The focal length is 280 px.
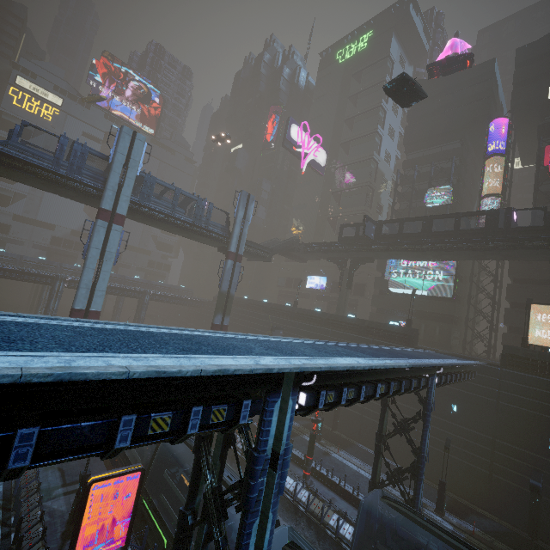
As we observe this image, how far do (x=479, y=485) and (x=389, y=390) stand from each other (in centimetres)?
2169

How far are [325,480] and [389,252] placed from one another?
25997 millimetres

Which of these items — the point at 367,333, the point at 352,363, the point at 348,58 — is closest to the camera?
the point at 352,363

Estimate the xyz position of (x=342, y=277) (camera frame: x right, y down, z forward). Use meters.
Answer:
(10.10, 0.32, 41.19)

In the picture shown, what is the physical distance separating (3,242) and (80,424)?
297 ft

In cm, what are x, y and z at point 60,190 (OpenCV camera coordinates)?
(-1946, -768, 2495)

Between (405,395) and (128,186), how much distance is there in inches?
1385

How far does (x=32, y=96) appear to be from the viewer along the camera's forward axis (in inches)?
2758

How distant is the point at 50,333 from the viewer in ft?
18.4

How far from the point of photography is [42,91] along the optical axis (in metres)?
70.9

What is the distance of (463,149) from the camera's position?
4162 centimetres

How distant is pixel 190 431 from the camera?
5.59 metres

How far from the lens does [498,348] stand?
66812 millimetres

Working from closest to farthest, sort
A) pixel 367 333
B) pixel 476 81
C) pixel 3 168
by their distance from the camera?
pixel 3 168 → pixel 367 333 → pixel 476 81

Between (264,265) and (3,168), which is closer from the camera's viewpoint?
(3,168)

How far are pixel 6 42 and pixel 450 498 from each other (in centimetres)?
13394

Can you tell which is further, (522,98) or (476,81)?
(476,81)

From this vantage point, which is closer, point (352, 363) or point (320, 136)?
point (352, 363)

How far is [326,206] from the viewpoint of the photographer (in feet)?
206

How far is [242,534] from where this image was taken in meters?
6.93

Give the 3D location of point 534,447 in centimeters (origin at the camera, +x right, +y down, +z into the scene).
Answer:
(2088, 1388, 2216)

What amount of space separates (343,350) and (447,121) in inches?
1862

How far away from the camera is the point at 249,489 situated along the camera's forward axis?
6.94 metres
